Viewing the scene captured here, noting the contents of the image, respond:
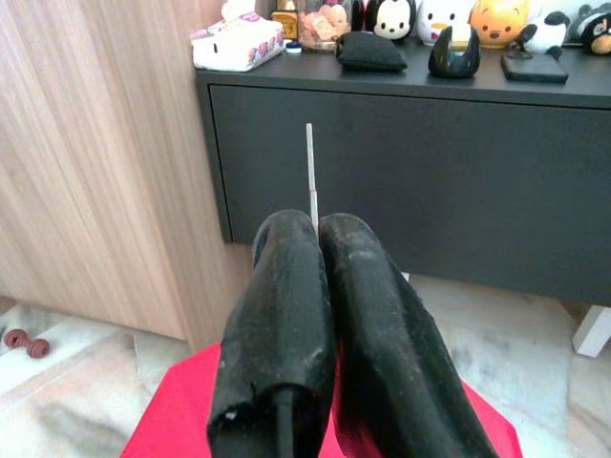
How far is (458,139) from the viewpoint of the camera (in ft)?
1.756

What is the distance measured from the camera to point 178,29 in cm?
53.7

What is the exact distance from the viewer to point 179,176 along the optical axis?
59.2 cm

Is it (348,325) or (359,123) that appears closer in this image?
(348,325)

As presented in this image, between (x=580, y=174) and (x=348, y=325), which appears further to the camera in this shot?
(x=580, y=174)

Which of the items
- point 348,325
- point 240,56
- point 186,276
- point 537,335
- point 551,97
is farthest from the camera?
point 537,335

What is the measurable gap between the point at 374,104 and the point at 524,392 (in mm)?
611

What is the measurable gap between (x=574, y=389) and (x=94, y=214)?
908 millimetres

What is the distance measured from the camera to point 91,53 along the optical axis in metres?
0.429

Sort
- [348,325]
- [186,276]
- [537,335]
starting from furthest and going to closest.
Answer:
[537,335] → [186,276] → [348,325]

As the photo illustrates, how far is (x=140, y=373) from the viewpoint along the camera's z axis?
0.764 m

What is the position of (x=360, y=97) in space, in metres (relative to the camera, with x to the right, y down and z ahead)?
(0.082, -0.174, 0.540)

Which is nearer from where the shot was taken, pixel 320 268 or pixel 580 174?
pixel 320 268

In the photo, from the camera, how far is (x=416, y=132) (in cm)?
54.5

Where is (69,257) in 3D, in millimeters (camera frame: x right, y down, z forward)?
(-412, 63, 678)

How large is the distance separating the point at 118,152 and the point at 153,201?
0.262 ft

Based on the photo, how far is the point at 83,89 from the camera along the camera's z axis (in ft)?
1.508

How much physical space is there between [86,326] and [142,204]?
0.485 meters

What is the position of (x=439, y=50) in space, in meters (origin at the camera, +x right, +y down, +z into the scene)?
(0.192, -0.240, 0.535)

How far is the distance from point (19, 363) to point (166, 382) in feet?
2.384

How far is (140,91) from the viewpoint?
48.6 cm

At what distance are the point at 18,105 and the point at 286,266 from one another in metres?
0.597

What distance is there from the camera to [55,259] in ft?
2.271
